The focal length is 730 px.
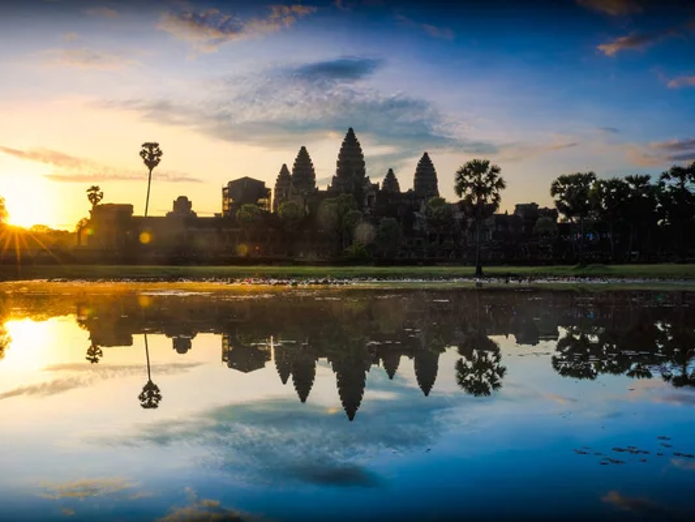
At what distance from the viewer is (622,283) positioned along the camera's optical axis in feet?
166

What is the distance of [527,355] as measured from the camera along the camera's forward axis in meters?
17.0

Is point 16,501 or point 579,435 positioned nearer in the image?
point 16,501

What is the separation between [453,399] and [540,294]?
28.3 meters

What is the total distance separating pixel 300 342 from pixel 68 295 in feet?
75.3

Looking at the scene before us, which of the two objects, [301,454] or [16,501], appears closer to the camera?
[16,501]

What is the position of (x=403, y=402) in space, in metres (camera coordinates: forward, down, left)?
(11.99, 2.33, -0.92)

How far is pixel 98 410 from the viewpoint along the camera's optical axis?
1147 cm

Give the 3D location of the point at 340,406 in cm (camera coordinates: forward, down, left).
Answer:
(1173, 234, 11)

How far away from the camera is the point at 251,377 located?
14.0 meters

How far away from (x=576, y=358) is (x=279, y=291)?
25.0 metres

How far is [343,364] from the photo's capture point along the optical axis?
15.5 metres

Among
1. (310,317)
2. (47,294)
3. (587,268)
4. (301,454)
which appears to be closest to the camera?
(301,454)

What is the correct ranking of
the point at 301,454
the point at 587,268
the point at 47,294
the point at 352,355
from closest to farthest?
the point at 301,454
the point at 352,355
the point at 47,294
the point at 587,268

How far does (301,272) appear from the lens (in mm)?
65247

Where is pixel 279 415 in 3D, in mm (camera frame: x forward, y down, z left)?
(11037, 2345, 1029)

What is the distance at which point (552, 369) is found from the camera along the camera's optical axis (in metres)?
14.9

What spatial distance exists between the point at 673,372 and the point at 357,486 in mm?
8965

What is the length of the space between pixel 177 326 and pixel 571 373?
12.4m

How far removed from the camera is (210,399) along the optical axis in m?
12.2

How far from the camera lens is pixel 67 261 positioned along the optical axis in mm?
74903

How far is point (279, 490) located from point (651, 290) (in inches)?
1557

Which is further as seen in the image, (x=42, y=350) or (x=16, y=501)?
(x=42, y=350)
